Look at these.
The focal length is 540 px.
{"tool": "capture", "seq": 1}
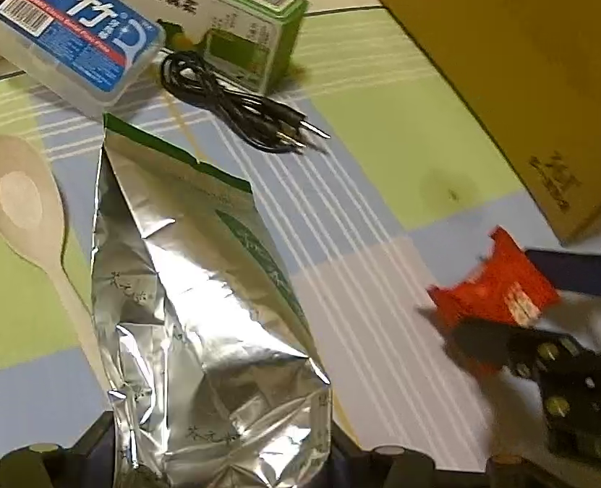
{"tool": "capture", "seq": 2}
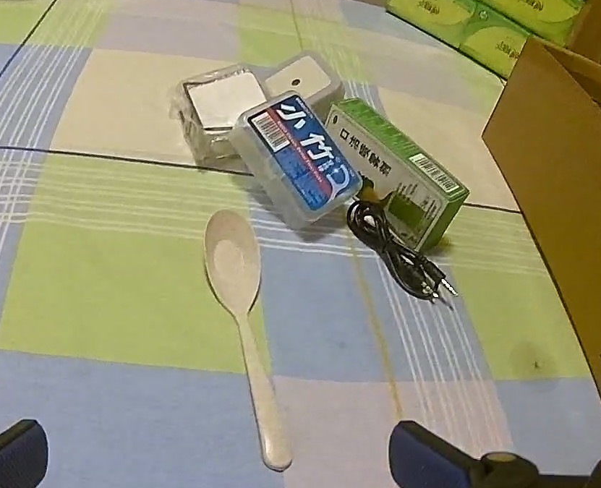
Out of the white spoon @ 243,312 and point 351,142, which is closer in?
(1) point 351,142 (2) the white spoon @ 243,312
2
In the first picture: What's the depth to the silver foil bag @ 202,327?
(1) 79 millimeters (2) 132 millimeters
2
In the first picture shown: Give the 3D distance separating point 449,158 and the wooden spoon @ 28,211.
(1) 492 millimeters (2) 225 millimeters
2
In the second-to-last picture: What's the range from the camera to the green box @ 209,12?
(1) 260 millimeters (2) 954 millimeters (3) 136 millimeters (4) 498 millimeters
1
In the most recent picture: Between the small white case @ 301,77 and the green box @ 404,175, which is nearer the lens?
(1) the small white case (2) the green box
2
